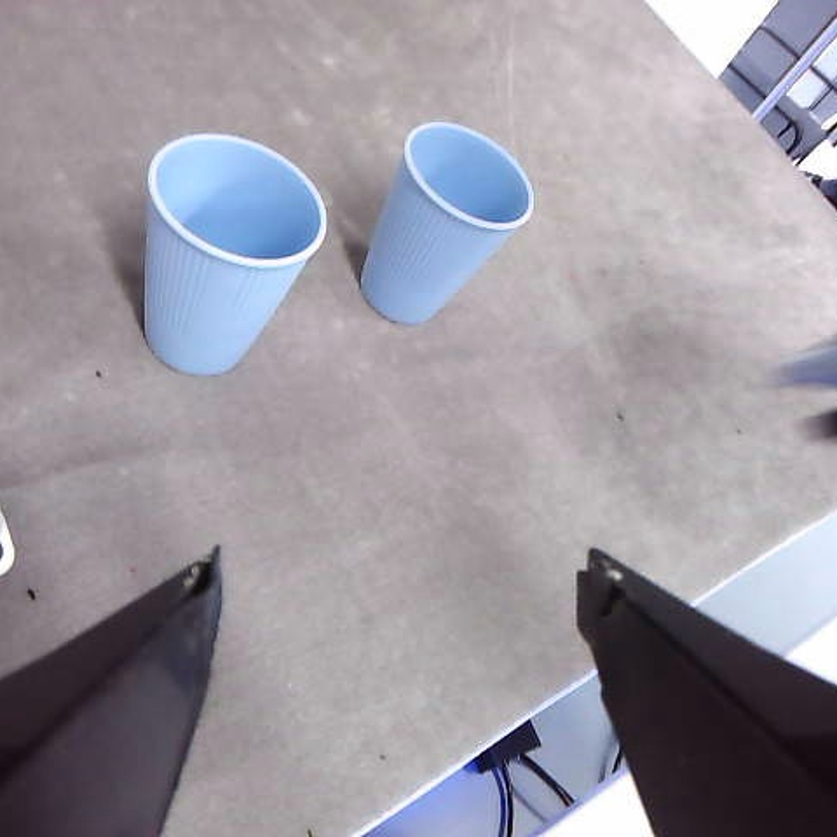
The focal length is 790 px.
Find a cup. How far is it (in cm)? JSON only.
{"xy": [236, 217], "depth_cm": 42.2}
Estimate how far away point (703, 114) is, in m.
0.89
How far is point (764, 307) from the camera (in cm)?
72.1
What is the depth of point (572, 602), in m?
0.46
